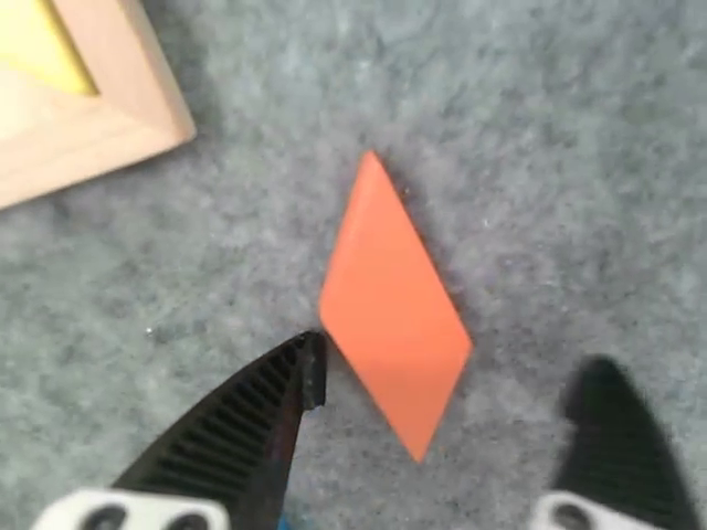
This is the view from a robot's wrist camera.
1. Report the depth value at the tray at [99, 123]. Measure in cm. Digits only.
8.3
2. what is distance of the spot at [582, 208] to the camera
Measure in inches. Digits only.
4.1
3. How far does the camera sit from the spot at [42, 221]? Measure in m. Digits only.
0.100
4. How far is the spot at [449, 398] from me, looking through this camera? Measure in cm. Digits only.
12.5
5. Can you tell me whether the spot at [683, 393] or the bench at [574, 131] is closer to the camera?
bench at [574, 131]
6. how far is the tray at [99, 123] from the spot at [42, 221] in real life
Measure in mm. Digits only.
30
